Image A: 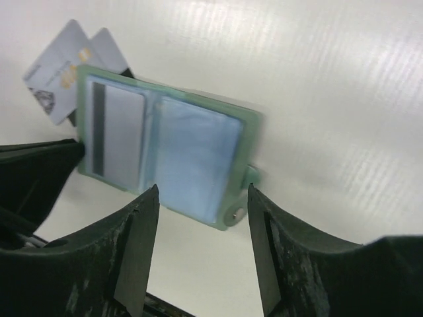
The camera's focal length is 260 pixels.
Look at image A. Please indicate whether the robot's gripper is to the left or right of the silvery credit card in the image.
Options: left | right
right
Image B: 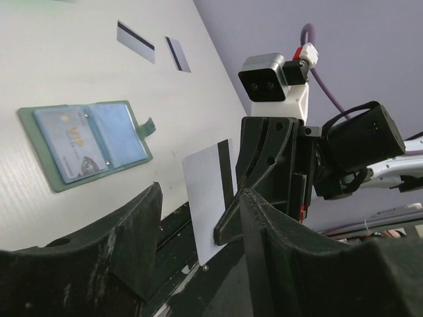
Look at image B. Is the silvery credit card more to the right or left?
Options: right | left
left
